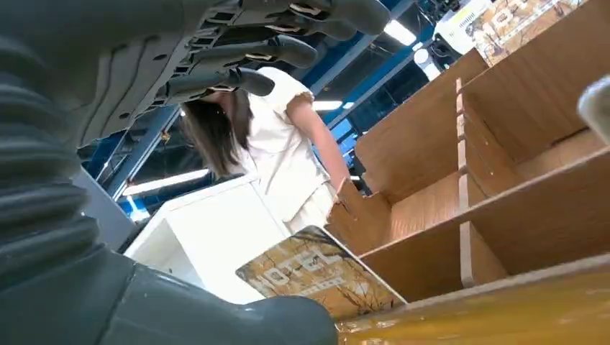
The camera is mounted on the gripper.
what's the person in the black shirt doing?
the shirt is white, not black; they're leaning over
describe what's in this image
Tilted wrist-cam view of a dark robot hand by a printed card and a wooden divided box, with a long-haired person in white behind and ceiling lights above.
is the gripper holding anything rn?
can't tell, its thumb is by a printed card
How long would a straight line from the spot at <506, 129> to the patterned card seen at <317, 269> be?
12.7 centimetres
